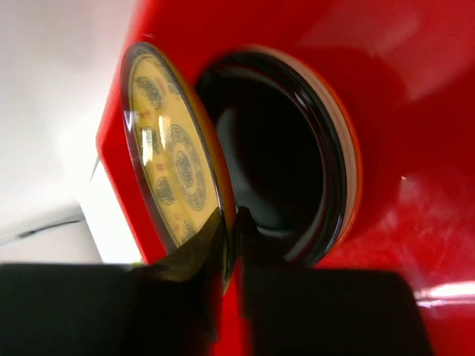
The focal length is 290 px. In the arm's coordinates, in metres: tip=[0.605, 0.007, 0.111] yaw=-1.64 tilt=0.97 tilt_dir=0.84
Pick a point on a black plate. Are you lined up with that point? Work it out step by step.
Black plate: pixel (297, 163)
Going straight down, the gripper lands at: (291, 191)
Gap right in the image ≈ 0.003 m
Gap up in the image ≈ 0.018 m
Image right, in the arm's axes = (cos(yaw), sin(yaw)) = (cos(-1.64), sin(-1.64)) = (-0.069, -0.998)
Image up, in the arm's axes = (-sin(yaw), cos(yaw)) = (0.998, -0.069)
Move = gap right * image right + gap up * image up = 0.003 * (-0.069, -0.998) + 0.018 * (0.998, -0.069) = (0.018, -0.004) m
New position = tip + move = (0.605, 0.007) + (0.018, -0.004) = (0.623, 0.003) m
Distance to move = sqrt(0.018^2 + (-0.004)^2) = 0.018 m
Lined up (within 0.02 m)? 0.018 < 0.02, so yes
